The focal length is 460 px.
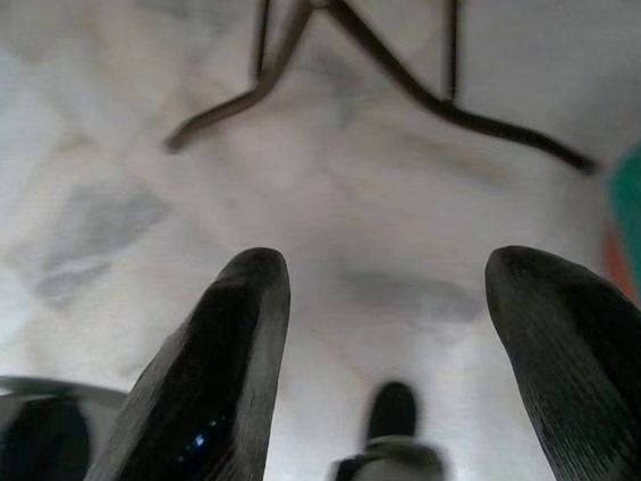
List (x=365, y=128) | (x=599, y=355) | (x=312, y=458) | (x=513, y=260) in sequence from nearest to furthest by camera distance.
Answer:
1. (x=599, y=355)
2. (x=513, y=260)
3. (x=312, y=458)
4. (x=365, y=128)

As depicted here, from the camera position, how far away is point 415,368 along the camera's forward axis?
624 millimetres

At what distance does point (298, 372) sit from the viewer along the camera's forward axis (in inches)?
25.72

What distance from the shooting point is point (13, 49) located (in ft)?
2.92

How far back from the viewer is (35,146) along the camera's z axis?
84.6 cm

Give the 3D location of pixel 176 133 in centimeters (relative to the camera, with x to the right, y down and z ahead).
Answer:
(-23.1, -17.2, 73.7)

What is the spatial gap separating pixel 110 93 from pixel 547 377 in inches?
36.06

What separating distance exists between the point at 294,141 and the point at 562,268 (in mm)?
722

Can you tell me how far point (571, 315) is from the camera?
6.8 cm

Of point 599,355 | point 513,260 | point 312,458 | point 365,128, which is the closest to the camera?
point 599,355

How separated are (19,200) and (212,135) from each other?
37.6cm

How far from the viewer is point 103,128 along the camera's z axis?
82.7cm

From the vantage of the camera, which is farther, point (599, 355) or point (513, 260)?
point (513, 260)

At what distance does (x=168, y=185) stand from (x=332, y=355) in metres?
0.41

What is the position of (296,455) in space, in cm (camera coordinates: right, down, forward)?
(-3.2, 29.3, 62.9)

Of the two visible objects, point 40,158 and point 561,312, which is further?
point 40,158

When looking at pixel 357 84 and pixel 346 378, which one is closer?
pixel 346 378

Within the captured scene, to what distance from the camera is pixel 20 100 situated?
0.87m

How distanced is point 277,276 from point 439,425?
587mm

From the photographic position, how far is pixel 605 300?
0.224 feet

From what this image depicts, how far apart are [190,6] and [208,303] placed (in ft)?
3.00

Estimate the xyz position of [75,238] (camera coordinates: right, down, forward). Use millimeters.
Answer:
(-425, -3, 803)

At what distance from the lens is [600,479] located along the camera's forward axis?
0.06 m
